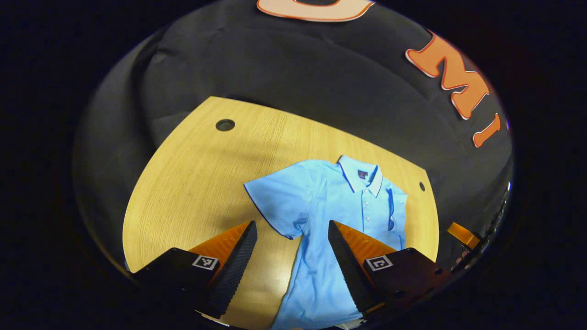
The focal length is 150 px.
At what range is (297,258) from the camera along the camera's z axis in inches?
9.24

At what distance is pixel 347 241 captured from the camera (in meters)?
0.103

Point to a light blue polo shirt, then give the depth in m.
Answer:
(339,216), 0.306 m

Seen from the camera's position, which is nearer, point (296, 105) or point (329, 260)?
point (329, 260)

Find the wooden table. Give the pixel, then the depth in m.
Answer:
[193,183], 0.259 m

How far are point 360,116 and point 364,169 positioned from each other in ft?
0.642

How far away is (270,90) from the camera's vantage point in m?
0.379

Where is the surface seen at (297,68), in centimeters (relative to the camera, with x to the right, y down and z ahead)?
(1.3, -29.8, 29.8)

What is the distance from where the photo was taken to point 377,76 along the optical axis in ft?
0.857

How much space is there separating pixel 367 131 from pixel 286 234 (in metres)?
0.461

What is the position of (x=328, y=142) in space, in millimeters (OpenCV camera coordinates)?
(110, -93, 440)

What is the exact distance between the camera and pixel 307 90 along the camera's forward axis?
366 millimetres

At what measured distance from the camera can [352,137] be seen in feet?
1.627

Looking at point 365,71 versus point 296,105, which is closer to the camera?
point 365,71

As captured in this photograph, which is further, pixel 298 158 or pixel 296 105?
pixel 296 105

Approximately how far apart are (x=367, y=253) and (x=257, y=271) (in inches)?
8.88

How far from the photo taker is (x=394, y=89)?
27.8 cm

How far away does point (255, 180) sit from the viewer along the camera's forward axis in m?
0.304

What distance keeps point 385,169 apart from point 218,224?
21.40 inches
